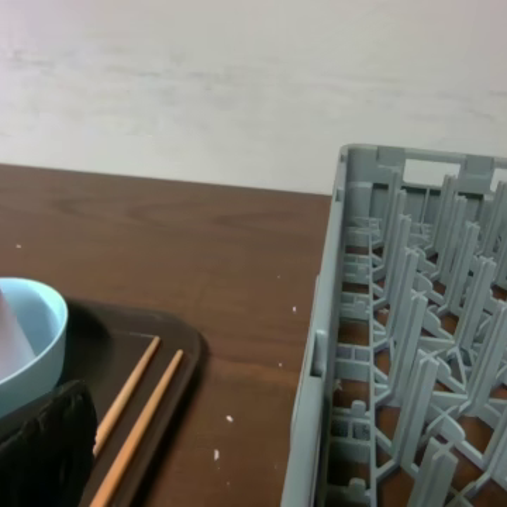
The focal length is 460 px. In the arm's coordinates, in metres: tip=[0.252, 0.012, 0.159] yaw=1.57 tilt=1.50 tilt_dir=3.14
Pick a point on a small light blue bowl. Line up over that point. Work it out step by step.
Small light blue bowl: at (35, 302)
Where the gripper would land: below the picture
Offset right in the picture ~ -0.184 m
Offset up in the picture ~ 0.193 m
Picture right, in the arm's axes = (cos(yaw), sin(yaw)) = (cos(1.57), sin(1.57)) = (0.001, 1.000)
Picture up, in the arm's axes = (-sin(yaw), cos(yaw)) = (-1.000, 0.001)
Move = offset right * picture right + offset up * picture up = -0.184 * (0.001, 1.000) + 0.193 * (-1.000, 0.001) = (-0.193, -0.184) m
Goal = tip + move = (0.252, 0.012) + (-0.193, -0.184) = (0.059, -0.172) m
Length of the move = sqrt((-0.193)**2 + (-0.184)**2) = 0.267 m
Lined up before moving (within 0.02 m)? 0.267 >= 0.02, so no
